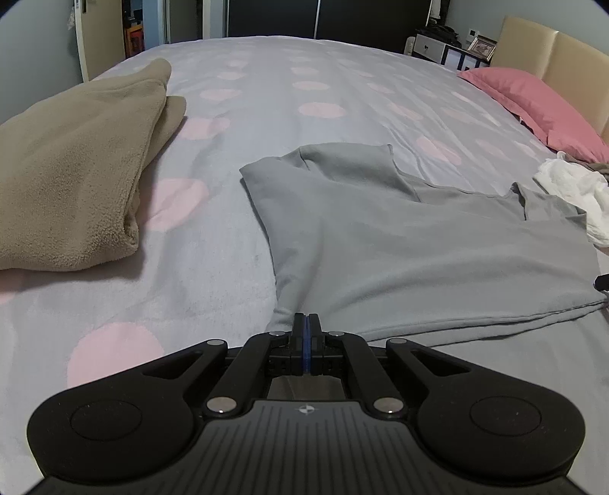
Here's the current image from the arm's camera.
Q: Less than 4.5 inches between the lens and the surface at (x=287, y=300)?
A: Nope
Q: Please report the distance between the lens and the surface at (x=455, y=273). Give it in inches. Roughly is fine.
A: About 8 inches
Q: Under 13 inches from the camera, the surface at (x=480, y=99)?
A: Nope
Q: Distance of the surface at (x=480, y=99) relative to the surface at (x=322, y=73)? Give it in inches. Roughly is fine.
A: About 25 inches
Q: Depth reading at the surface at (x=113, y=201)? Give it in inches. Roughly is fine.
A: About 6 inches
